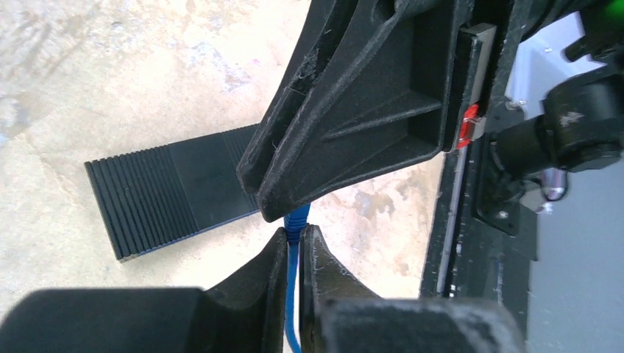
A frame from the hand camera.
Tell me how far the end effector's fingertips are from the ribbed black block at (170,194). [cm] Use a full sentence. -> The gap from the gripper tips to the ribbed black block at (170,194) is around 11.1 cm.
